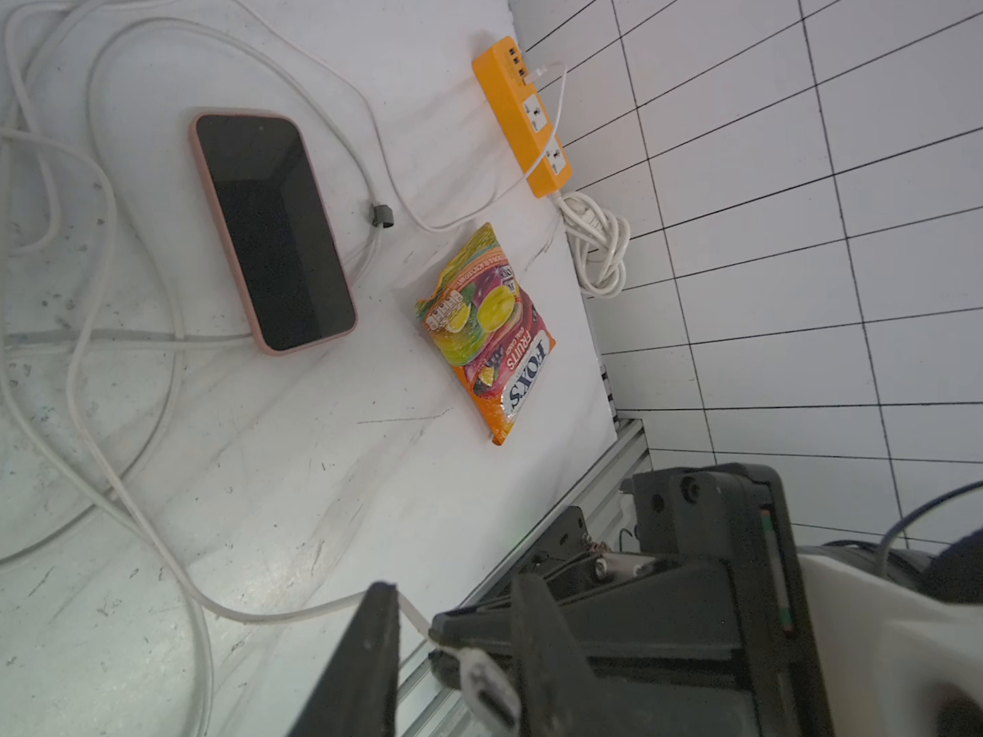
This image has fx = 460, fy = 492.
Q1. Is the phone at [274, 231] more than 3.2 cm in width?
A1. yes

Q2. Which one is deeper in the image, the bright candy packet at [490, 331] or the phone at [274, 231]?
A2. the bright candy packet

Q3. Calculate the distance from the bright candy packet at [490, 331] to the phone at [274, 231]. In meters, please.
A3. approximately 0.199 m

